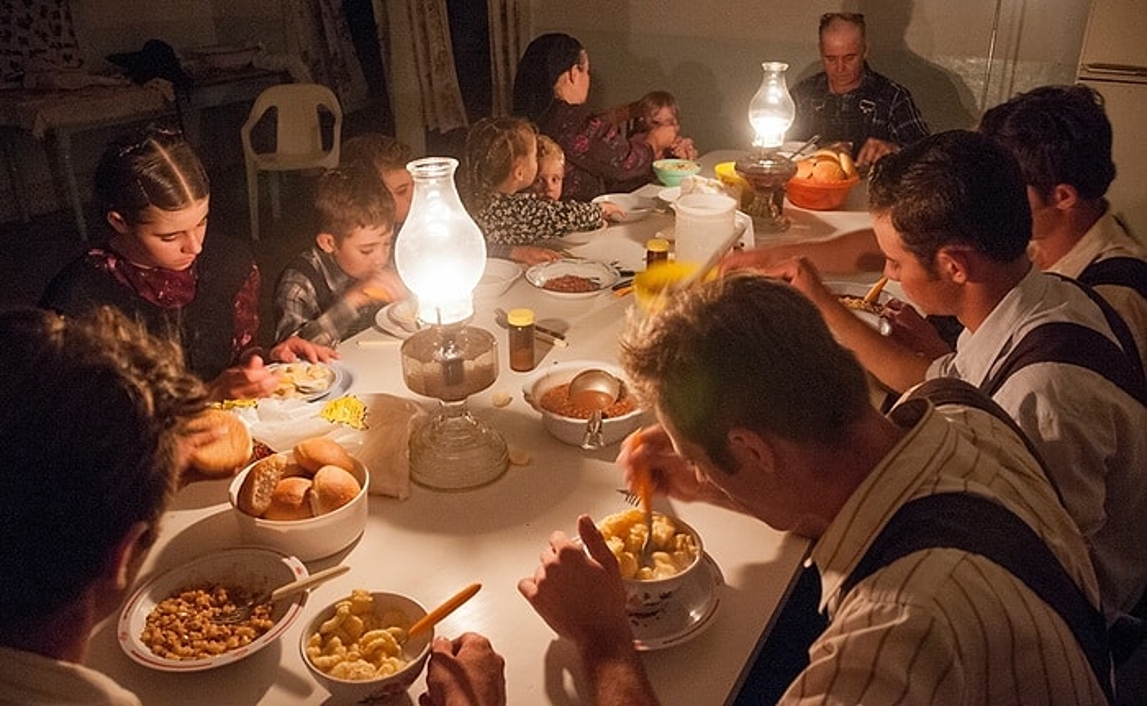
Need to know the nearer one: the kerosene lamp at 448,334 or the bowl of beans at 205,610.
bowl of beans
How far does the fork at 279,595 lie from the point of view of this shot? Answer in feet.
4.8
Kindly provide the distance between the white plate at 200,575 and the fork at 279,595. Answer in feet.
0.4
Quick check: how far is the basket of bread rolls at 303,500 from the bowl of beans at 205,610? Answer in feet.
0.6
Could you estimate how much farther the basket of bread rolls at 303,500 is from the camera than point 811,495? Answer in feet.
0.7
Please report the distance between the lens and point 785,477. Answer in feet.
4.4
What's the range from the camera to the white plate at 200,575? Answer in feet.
4.9
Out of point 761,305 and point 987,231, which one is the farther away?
point 987,231
